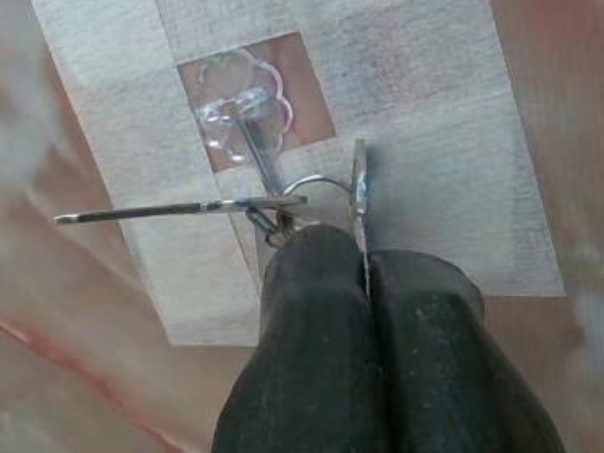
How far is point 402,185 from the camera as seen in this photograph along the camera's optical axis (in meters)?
0.129

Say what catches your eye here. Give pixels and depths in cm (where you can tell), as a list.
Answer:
- clear hook [243, 115]
- keys [278, 206]: 14.4 cm

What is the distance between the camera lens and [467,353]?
0.223ft

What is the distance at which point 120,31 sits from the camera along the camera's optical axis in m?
0.145

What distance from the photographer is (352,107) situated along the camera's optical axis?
0.419ft

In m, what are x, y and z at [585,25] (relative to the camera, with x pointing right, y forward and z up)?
(0.046, 0.105, 0.032)

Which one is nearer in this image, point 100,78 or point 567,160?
point 567,160

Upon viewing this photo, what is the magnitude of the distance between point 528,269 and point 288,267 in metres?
0.052

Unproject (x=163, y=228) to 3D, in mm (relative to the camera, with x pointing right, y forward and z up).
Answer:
(-34, 164, -1)

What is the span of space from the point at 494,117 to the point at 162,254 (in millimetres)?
91

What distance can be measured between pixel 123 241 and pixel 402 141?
0.083 meters

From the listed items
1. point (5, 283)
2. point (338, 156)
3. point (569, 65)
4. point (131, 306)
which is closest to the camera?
point (569, 65)

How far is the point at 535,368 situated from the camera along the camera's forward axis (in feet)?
0.438

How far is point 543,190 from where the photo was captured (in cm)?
11.8

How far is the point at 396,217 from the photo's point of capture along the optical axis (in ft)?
0.436

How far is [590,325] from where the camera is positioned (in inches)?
4.92

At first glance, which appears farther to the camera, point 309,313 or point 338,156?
point 338,156

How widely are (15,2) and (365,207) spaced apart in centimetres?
9.7
